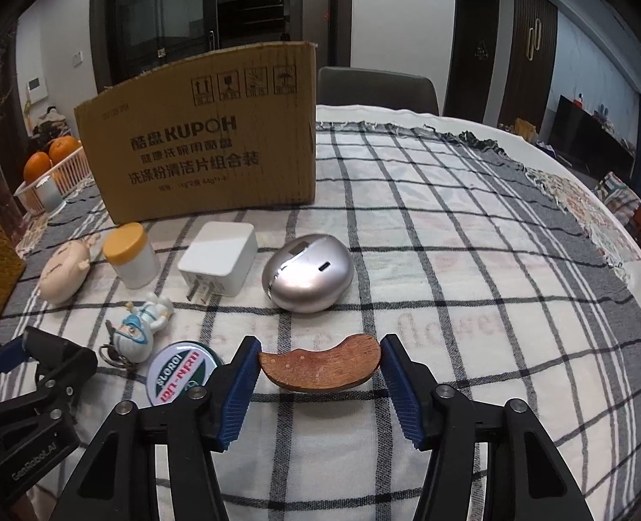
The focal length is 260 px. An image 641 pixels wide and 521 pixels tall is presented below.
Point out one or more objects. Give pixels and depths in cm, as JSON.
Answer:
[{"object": "green tin", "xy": [179, 378], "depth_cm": 11.1}, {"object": "cardboard box", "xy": [200, 149], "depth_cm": 18.9}]

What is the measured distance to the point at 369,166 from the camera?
318mm

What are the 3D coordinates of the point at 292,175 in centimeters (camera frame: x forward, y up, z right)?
(21.9, 7.4, -2.4)

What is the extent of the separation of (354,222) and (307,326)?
0.111 m

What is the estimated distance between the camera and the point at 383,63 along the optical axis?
111.0 cm

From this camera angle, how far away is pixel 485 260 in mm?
200

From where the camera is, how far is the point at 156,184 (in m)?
0.205

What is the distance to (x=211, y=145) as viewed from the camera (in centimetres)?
18.8

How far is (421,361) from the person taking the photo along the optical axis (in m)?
0.139

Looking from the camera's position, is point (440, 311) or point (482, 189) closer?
point (440, 311)

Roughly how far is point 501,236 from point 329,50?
1572mm

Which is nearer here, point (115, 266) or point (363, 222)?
point (115, 266)

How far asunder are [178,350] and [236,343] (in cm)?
3.6

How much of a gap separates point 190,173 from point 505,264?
0.293m

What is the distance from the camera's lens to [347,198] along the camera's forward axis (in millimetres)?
260

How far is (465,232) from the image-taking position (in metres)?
0.226

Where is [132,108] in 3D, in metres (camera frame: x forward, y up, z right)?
(0.148, 0.127, -0.153)

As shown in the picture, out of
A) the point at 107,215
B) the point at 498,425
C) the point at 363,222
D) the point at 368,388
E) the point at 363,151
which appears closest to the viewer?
the point at 498,425
